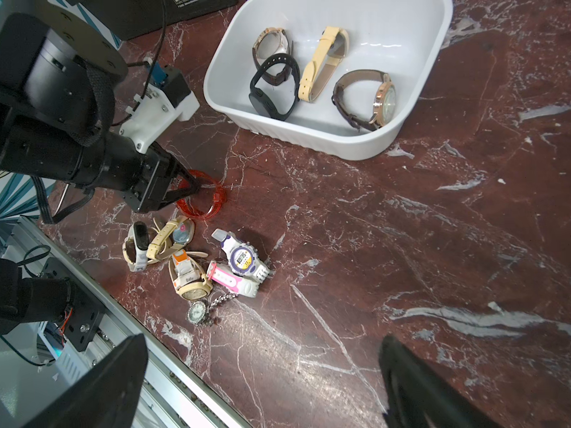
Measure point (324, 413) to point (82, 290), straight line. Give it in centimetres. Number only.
39.9
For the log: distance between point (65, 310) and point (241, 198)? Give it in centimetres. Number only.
34.5
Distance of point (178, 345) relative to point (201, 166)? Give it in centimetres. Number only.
23.3
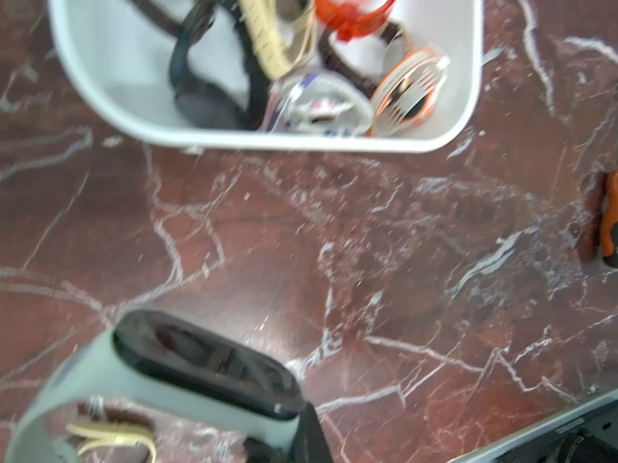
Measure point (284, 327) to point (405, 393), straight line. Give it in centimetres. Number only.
13.7
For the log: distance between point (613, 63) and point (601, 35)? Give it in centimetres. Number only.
3.5
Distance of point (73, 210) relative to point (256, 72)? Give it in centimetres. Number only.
14.5
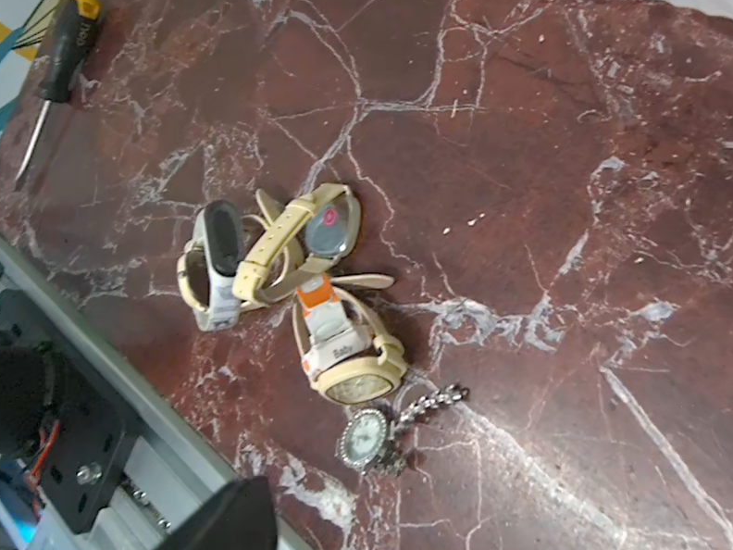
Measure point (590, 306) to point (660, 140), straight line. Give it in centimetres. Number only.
7.5
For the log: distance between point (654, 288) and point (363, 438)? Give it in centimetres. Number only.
15.9
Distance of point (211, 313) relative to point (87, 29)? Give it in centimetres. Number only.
31.0
